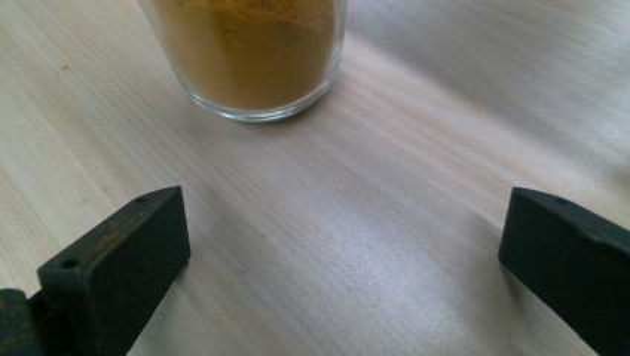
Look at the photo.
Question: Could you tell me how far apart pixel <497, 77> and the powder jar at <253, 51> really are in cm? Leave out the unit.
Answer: 11.6

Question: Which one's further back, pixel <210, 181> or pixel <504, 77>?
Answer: pixel <504, 77>

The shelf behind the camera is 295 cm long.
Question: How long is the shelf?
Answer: 295 cm.

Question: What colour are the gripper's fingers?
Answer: The gripper's fingers are black.

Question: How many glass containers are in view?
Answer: Just one.

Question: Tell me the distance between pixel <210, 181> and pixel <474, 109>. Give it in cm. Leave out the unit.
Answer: 12.0

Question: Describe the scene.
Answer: A clear glass container holding a brownish-orange powder stands on a pale wood-grain surface, with its top out of frame. Two dark gripper fingers reach in from the lower left and right, with an open gap between them. A few small specks of powder lie on the surface at the left.

